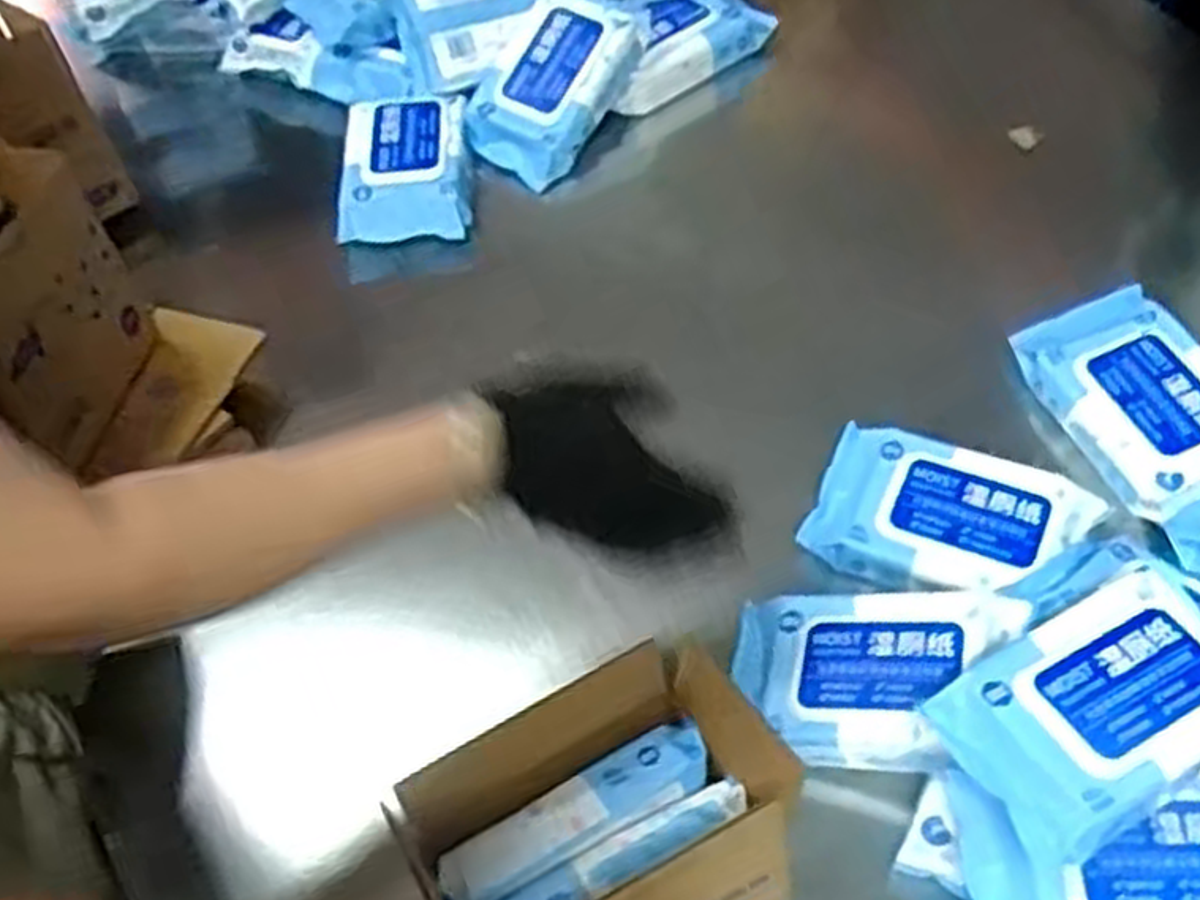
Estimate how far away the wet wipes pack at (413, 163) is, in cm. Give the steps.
Edges: (404, 99), (404, 247)
Real span ≈ 12.7 cm
Apparent span = 247 - 99 = 148 px
Focal length ≈ 1180 px
Distance = focal length · real span / apparent span = 1180 · 12.7 / 148 = 101.3 cm
